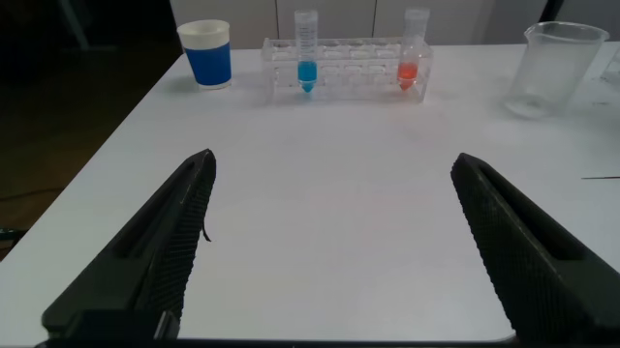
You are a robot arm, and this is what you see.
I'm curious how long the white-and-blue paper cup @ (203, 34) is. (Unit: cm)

10.6

